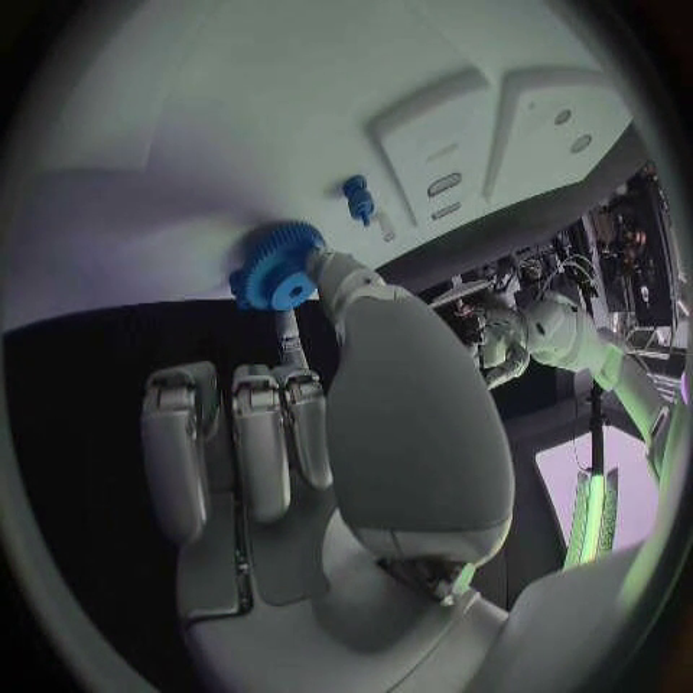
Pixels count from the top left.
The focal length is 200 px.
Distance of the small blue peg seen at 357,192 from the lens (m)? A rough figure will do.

0.09

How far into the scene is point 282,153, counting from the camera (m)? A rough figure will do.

0.06

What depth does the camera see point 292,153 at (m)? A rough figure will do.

0.06

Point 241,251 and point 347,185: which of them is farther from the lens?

point 241,251

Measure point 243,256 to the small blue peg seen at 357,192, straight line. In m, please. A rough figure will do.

0.08

